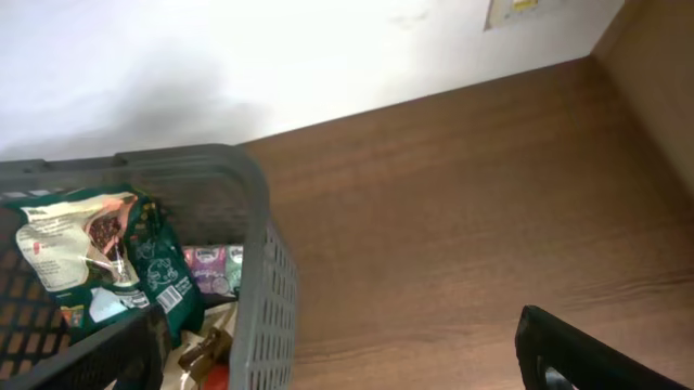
1. what depth is the spot at (x=588, y=38) at
(in cm) No need to be exact. Say it as you would aloud.
Sixty-two centimetres.
2. What depth does the camera see the spot at (x=299, y=35) at, in cm? No need to be exact. Say it as you would aloud.
Fifty centimetres.
3. distance camera the spot at (x=412, y=15)
(in cm) No need to be exact. Say it as you would aloud.
Fifty-one centimetres.
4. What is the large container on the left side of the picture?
A plastic basket
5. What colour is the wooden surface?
The wooden surface is brown.
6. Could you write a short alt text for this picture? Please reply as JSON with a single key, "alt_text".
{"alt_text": "A plastic basket holding packaged goods on a brown wooden surface beside a white wall, with dark gripper fingers at the bottom edge."}
7. how about the white wall at pixel (x=324, y=54), is it farther than 100 centimetres from the camera
(Y/N)
N.
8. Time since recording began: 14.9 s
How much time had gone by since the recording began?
14.9 seconds
